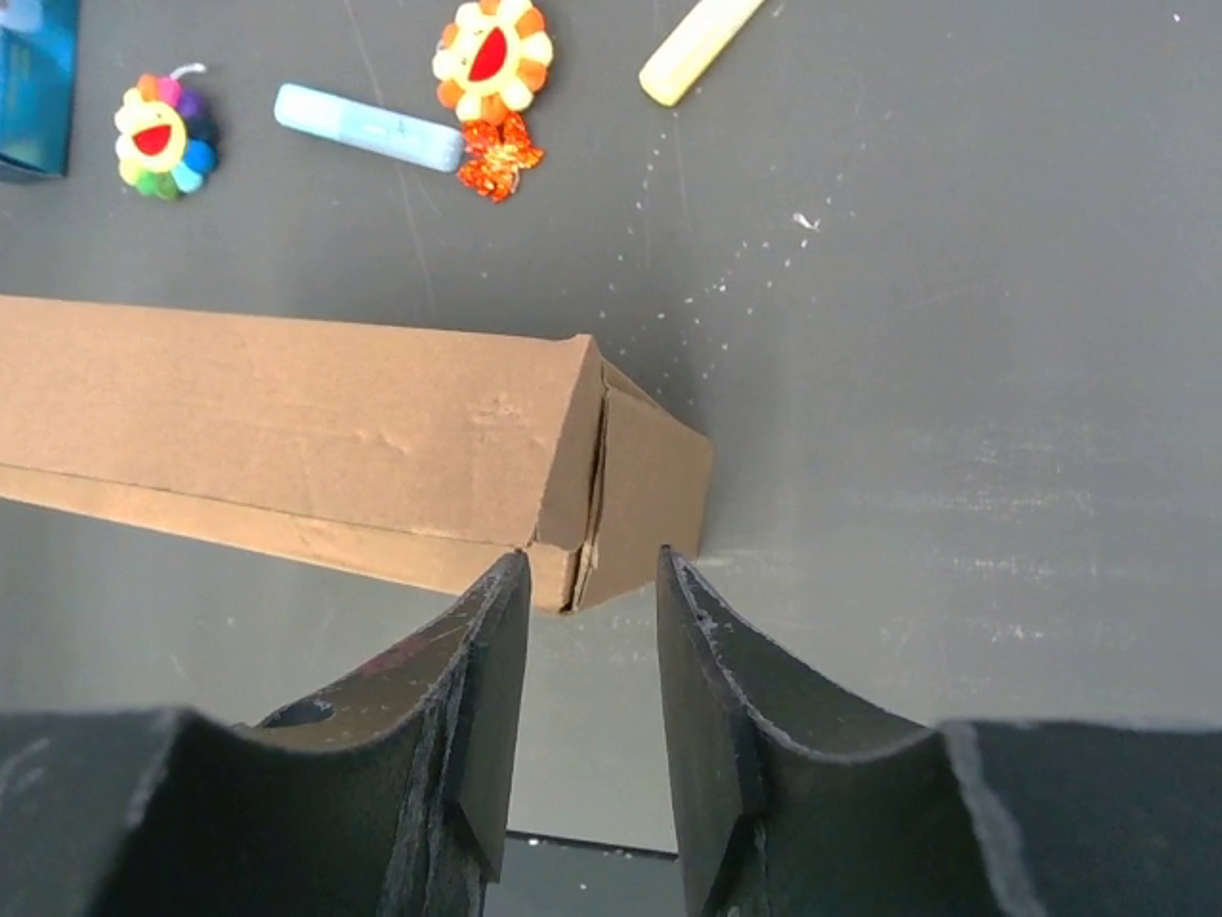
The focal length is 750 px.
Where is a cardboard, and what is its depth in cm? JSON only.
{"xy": [388, 453], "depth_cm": 19.4}
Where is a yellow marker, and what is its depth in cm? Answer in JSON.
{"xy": [707, 29], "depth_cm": 36.1}
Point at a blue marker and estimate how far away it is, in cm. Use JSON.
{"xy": [316, 113], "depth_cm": 41.8}
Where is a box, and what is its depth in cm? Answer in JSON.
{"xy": [35, 151], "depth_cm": 47.6}
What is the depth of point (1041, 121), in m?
0.330
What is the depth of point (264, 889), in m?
0.040
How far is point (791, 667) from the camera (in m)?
0.091
